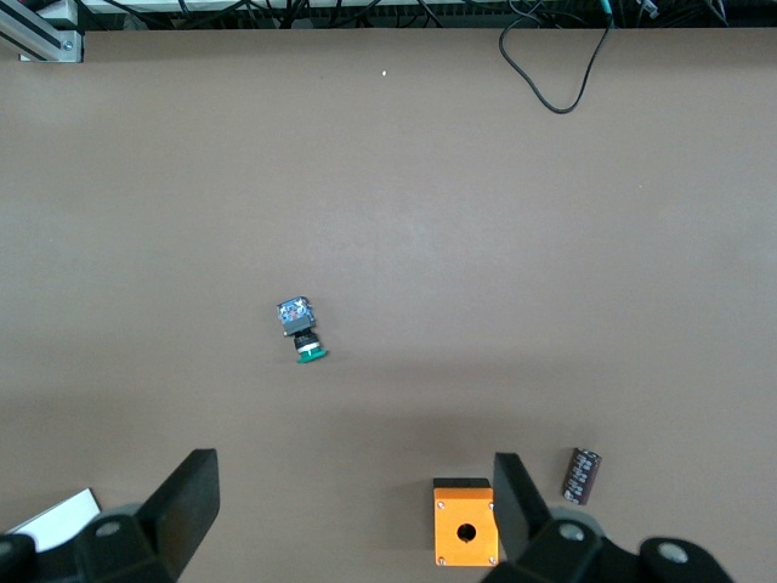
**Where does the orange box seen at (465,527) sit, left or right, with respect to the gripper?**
right

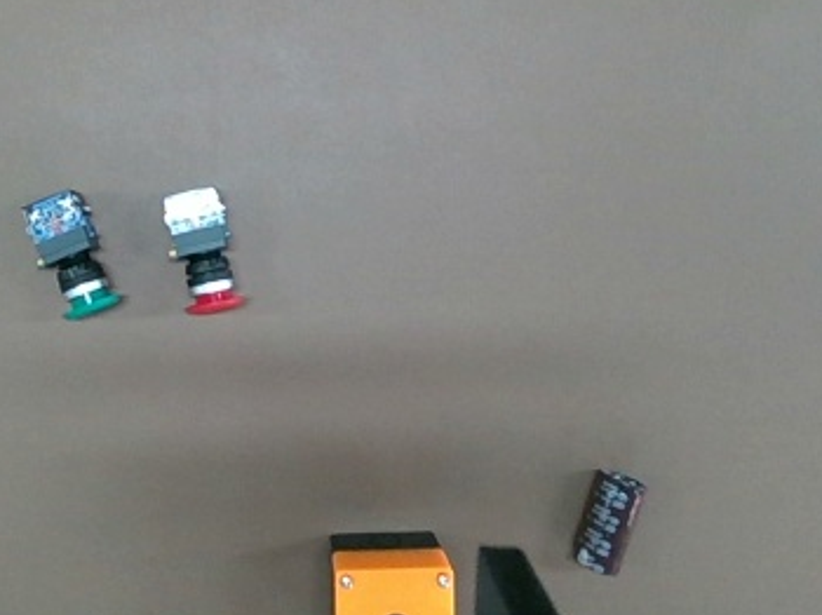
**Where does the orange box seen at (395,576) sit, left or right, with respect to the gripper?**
right

